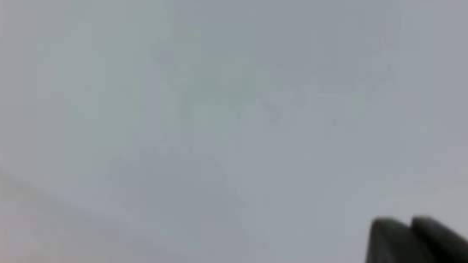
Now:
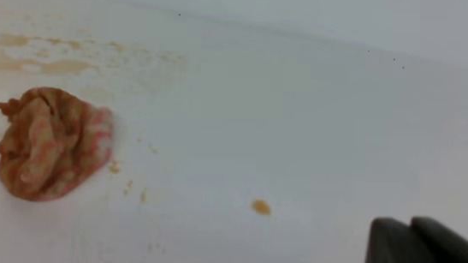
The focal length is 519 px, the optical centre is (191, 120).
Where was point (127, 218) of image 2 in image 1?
out of view
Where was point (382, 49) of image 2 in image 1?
out of view
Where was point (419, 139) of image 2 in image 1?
out of view
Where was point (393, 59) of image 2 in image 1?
out of view
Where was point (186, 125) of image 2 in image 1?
out of view
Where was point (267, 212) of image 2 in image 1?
out of view
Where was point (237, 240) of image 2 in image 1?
out of view
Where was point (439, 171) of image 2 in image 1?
out of view
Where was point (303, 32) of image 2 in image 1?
out of view
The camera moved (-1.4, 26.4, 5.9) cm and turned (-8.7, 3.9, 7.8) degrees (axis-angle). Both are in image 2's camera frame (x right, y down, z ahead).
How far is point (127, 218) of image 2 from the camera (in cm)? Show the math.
Match in image 1: out of view, so can't triangulate
Depth by eye ≈ 33.8 cm
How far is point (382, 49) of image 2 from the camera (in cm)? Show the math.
Match in image 1: out of view, so can't triangulate
Depth by eye ≈ 53.6 cm
